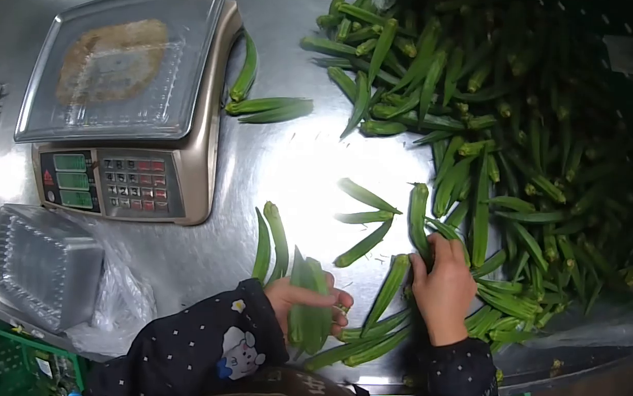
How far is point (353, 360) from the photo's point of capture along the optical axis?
398 millimetres

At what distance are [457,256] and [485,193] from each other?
106mm

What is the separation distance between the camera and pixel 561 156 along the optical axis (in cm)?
34.3

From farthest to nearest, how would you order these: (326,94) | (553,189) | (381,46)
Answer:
(326,94) > (381,46) > (553,189)

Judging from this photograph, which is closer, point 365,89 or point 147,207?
point 147,207

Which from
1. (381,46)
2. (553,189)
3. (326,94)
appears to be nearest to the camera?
(553,189)

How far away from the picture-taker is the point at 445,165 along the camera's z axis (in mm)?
424

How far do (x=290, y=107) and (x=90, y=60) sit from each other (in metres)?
0.32

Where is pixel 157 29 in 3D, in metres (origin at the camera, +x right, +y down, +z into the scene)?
(-0.215, -0.238, 0.353)

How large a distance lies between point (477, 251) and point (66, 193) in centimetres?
64.1

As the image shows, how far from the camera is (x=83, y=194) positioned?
0.40 meters

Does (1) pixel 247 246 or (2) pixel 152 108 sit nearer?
(2) pixel 152 108

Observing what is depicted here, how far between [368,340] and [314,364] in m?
0.08

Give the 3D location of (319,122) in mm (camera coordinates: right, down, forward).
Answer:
(4, -112, 459)

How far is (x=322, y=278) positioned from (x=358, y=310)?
0.364 feet

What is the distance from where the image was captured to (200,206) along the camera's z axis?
0.40m

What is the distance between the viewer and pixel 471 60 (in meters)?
0.38

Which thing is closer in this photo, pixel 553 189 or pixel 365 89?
pixel 553 189

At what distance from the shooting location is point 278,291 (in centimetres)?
31.1

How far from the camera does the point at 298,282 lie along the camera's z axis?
34.3 cm

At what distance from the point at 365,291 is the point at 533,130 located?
13.11 inches

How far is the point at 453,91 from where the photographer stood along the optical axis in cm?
37.9

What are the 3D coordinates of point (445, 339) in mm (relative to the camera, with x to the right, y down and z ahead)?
(157, 167, 332)
